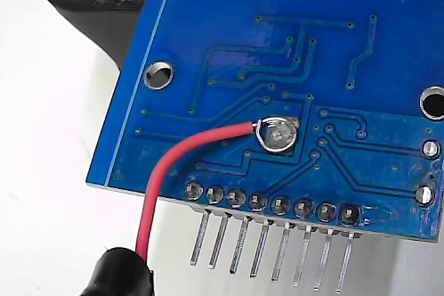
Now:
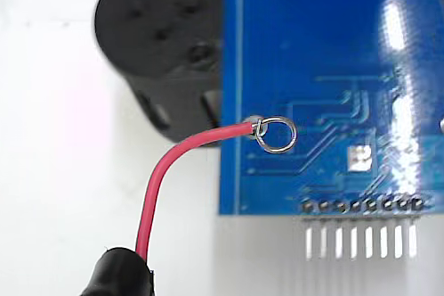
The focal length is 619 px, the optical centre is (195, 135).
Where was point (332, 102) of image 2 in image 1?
[267, 50]
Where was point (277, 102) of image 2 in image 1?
[194, 45]
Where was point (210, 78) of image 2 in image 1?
[135, 13]
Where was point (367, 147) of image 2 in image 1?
[294, 119]
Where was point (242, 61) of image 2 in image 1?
out of view
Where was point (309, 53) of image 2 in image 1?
out of view
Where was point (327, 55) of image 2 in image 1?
out of view
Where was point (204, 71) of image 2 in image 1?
[129, 4]
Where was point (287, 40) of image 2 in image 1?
out of view
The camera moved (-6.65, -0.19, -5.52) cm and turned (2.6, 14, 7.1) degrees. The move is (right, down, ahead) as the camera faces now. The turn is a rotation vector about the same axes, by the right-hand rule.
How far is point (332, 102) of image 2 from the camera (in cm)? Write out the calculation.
Match in image 1: (267, 50)
Lens distortion: small
Without the rotation = (267, 50) rotated by (-2.6, -14, -7.1) degrees = (106, 79)
Parallax in x = 106 - 332 = -226 px
Pixels from centre = 106 - 195 = -89 px
Depth = (focal length * move right - pixels from centre * move ahead) / parallax = (619 * (-6.65) - (-89) * (-5.52)) / (-226) = (-4116.35 - 491.28) / (-226) = -4607.63 / (-226) = 20.4 cm
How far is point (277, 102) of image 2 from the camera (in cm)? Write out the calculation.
Match in image 1: (194, 45)
Lens distortion: small
Without the rotation = (194, 45) rotated by (-2.6, -14, -7.1) degrees = (31, 82)
Parallax in x = 31 - 277 = -246 px
Pixels from centre = 31 - 195 = -164 px
Depth = (focal length * move right - pixels from centre * move ahead) / parallax = (619 * (-6.65) - (-164) * (-5.52)) / (-246) = (-4116.35 - 905.28) / (-246) = -5021.63 / (-246) = 20.4 cm
